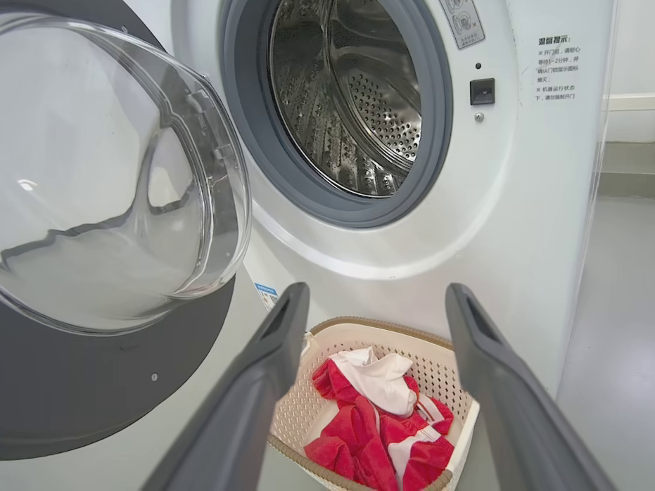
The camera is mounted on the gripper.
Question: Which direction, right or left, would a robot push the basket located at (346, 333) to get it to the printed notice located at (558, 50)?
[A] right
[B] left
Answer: [A] right

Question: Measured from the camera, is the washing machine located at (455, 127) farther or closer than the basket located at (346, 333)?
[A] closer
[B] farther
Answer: [A] closer

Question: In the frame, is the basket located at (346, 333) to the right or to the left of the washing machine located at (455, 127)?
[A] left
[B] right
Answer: [A] left

